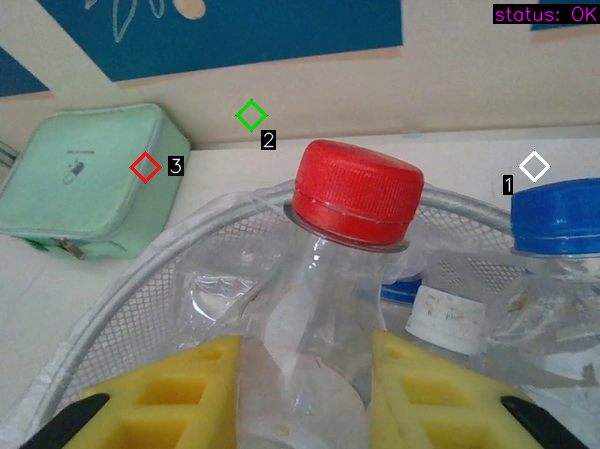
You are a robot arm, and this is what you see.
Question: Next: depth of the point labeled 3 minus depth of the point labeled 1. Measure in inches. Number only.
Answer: 2.6

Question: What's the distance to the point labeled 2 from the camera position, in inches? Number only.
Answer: 21.9

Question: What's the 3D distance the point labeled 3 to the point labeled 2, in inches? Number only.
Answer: 6.8

